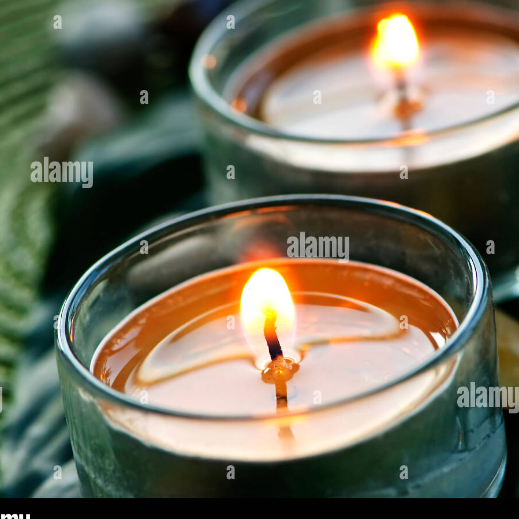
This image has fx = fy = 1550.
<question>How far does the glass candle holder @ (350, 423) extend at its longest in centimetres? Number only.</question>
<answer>4.9</answer>
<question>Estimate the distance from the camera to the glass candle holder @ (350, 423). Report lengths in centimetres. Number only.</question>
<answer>16.5</answer>
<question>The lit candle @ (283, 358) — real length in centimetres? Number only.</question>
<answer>5.2</answer>
